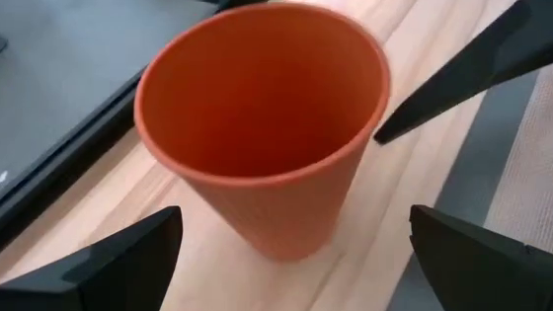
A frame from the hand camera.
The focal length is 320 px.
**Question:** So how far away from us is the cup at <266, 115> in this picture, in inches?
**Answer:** 6.3

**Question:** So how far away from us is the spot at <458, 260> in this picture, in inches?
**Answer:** 3.3

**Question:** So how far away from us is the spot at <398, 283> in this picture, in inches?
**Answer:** 6.2

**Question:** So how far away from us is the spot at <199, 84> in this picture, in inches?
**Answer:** 5.2

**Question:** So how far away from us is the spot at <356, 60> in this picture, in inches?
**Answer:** 4.7

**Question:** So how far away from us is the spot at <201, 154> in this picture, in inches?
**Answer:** 5.6

